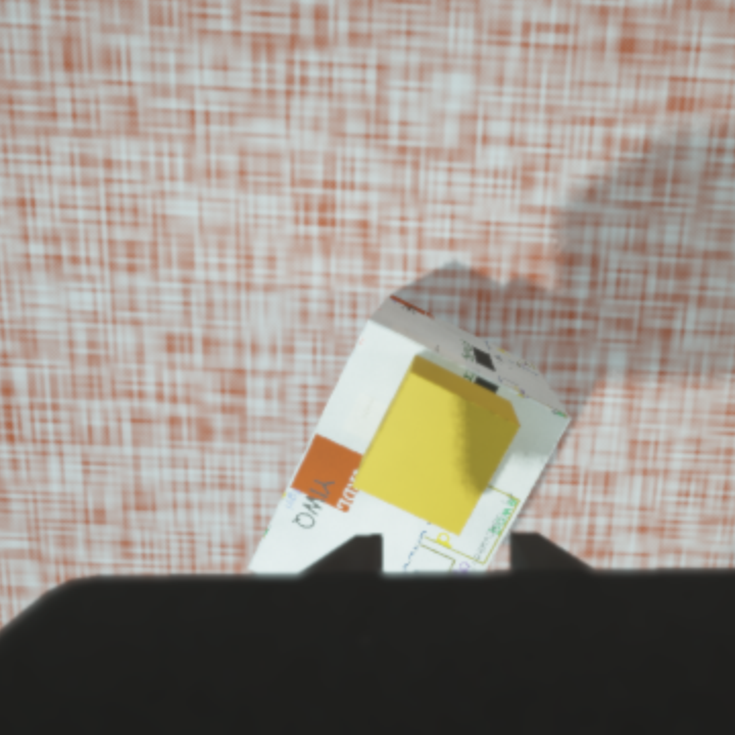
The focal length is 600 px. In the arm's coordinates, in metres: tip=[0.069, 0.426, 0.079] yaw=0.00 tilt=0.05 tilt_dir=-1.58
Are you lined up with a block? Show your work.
Block: pixel (437, 446)
Where the gripper would land: (446, 458)
Offset right in the image ≈ -0.002 m
Offset up in the image ≈ 0.004 m
Image right, in the arm's axes = (cos(yaw), sin(yaw)) = (cos(0.00), sin(0.00)) = (1.000, 0.000)
Image up, in the arm's axes = (-sin(yaw), cos(yaw)) = (0.000, 1.000)
Move = offset right × image right + offset up × image up = -0.002 × (1.000, 0.000) + 0.004 × (0.000, 1.000) = (-0.002, 0.004) m
New position = tip + move = (0.069, 0.426) + (-0.002, 0.004) = (0.067, 0.430) m
Distance to move = √((-0.002)² + 0.004²) = 0.004 m
Lined up (within 0.02 m)? 0.004 < 0.02, so yes
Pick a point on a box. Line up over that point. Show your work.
Box: pixel (352, 423)
Where the gripper would land: (446, 458)
Offset right in the image ≈ -0.033 m
Offset up in the image ≈ 0.002 m
Image right, in the arm's axes = (cos(yaw), sin(yaw)) = (cos(0.00), sin(0.00)) = (1.000, 0.000)
Image up, in the arm's axes = (-sin(yaw), cos(yaw)) = (0.000, 1.000)
Move = offset right × image right + offset up × image up = -0.033 × (1.000, 0.000) + 0.002 × (0.000, 1.000) = (-0.033, 0.002) m
New position = tip + move = (0.069, 0.426) + (-0.033, 0.002) = (0.036, 0.428) m
Distance to move = √((-0.033)² + 0.002²) = 0.033 m
Lined up to begin with (within 0.02 m)? 0.033 ≥ 0.02, so no
